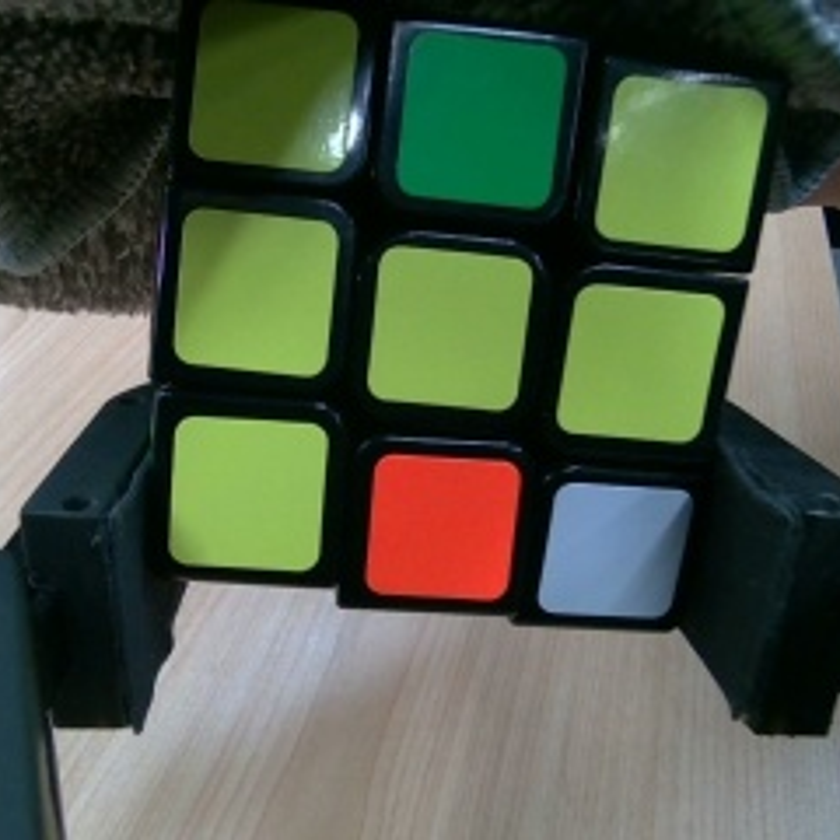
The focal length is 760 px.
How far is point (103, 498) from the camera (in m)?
0.075
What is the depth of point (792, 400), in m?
0.266
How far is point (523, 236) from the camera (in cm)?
7.7
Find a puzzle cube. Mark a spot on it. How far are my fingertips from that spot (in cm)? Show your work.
Where the fingertips would meet: at (396, 470), depth ≈ 11.4 cm
Puzzle cube: at (456, 323), depth ≈ 7.8 cm
Ahead = object depth − fingertip depth = 7.8 − 11.4 = -3.6 cm
Right of the fingertips ≈ 0.3 cm
Down from the fingertips ≈ -1.7 cm
Straight-line distance = √(ahead² + right² + down²) = √((-3.6)² + 0.3² + (-1.7)²) = 4.0 cm
